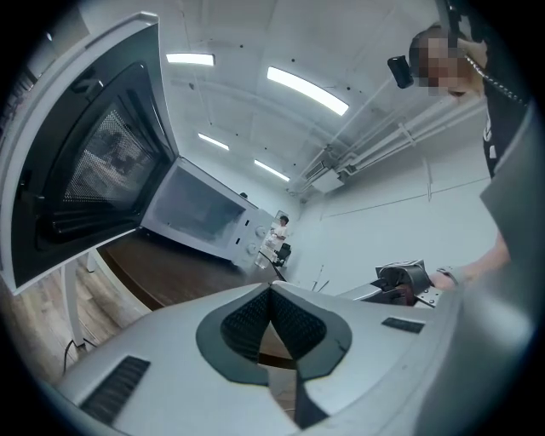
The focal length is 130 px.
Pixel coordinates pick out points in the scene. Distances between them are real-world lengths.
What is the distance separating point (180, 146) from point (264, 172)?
341.8cm

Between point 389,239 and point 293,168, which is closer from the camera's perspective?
point 389,239

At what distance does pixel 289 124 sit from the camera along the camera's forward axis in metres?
2.501

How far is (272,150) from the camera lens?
3632 mm

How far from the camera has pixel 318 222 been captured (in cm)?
346.8

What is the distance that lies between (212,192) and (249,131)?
378.7 centimetres

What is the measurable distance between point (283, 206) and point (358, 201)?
9.320ft

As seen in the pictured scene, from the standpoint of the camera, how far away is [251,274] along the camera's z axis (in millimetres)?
480

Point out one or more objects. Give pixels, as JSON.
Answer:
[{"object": "open door", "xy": [86, 162]}]

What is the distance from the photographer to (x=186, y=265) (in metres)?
0.281

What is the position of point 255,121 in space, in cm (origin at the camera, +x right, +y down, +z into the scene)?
(-41.7, -251.9, 283.6)

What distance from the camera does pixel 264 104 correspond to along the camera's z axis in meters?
2.266

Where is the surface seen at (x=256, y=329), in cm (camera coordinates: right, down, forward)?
(-1.1, 8.3, 7.8)

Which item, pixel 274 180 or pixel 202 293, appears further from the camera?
pixel 274 180

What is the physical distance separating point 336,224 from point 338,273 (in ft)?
3.725

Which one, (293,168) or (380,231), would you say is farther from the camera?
(293,168)

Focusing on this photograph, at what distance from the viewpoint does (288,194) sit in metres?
4.964

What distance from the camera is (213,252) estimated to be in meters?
0.424
